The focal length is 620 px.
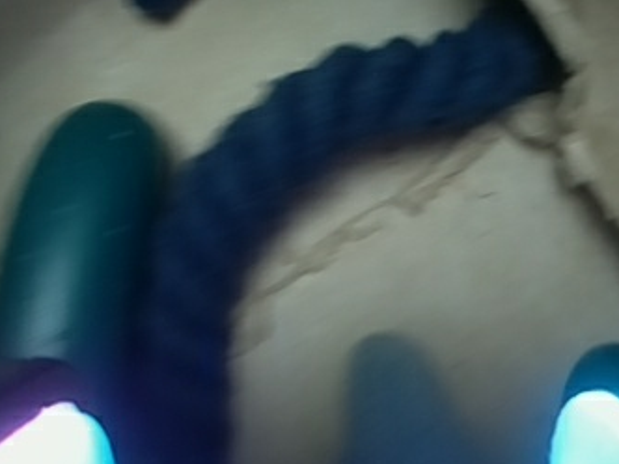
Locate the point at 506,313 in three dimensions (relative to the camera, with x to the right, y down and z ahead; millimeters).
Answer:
(39, 16, 123)

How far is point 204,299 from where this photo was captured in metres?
0.107

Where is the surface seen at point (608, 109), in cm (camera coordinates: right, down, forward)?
(6.3, -2.5, 12.5)

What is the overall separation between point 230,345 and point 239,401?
1.3cm

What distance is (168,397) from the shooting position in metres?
0.106

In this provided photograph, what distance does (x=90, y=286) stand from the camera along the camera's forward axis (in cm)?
9.9

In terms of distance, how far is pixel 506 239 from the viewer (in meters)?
0.124

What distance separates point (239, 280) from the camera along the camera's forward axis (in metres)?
0.122

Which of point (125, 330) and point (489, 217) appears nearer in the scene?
point (125, 330)

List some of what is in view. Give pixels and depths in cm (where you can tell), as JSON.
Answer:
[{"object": "rope", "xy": [304, 131]}, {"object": "pickle", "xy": [77, 237], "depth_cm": 10.0}]

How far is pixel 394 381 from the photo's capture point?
10.1 centimetres

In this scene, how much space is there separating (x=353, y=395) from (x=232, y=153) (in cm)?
4.4

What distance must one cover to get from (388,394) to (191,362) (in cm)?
3.4

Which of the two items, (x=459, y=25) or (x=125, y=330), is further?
(x=459, y=25)

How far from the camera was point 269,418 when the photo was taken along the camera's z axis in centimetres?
12.0

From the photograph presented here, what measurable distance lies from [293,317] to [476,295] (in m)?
0.037

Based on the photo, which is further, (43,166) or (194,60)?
(194,60)

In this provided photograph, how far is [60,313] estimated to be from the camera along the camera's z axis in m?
0.098
